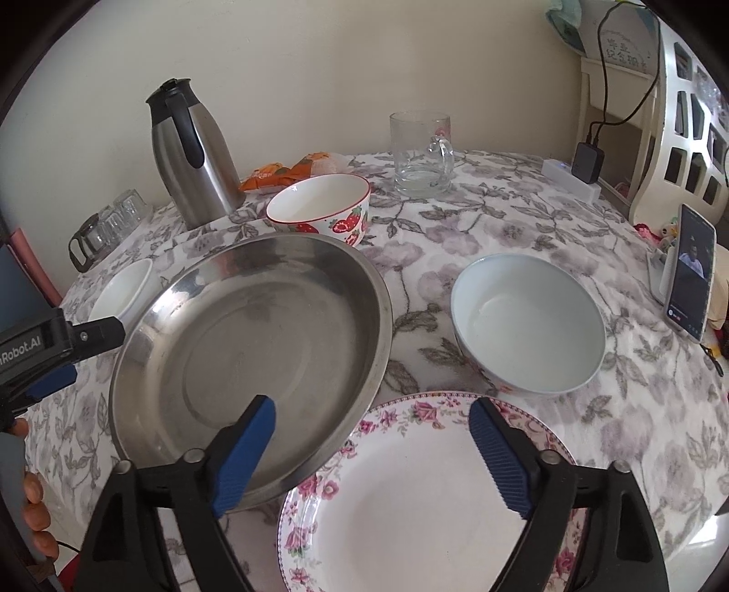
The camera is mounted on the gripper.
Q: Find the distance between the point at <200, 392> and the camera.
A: roughly 17.9 centimetres
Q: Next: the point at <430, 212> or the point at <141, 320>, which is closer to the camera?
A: the point at <141, 320>
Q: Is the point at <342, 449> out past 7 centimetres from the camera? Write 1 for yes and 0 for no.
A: 1
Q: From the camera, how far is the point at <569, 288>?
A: roughly 17.2 centimetres
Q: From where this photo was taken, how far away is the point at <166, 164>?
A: roughly 30.5 centimetres
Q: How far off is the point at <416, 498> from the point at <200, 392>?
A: roughly 17.0 centimetres
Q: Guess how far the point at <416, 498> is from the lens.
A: roughly 14.5 centimetres
